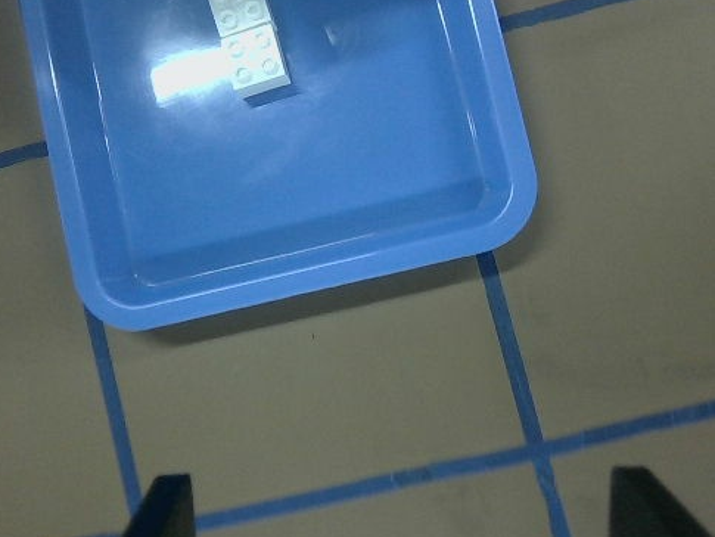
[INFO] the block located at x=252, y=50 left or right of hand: Left
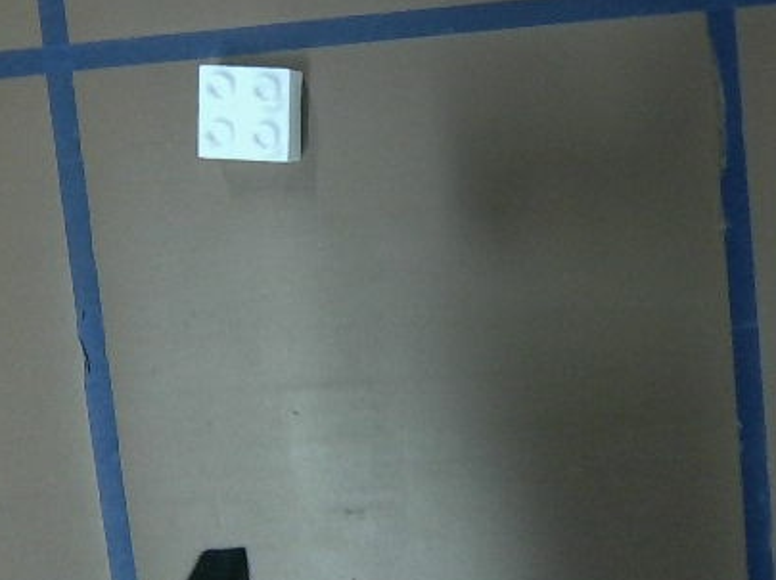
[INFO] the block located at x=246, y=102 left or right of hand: Left
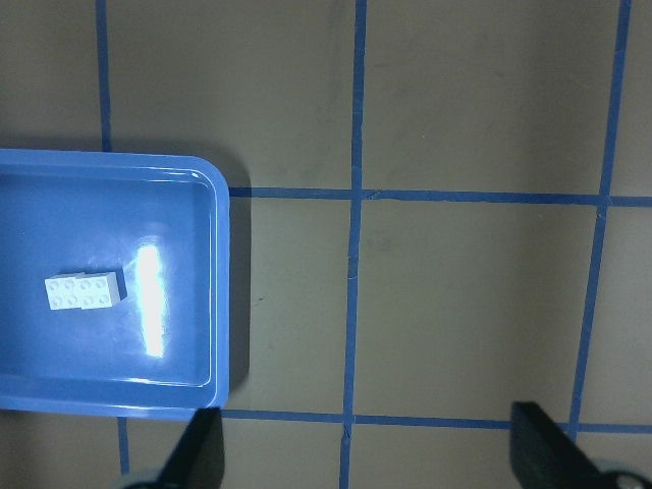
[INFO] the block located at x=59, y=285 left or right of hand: Left
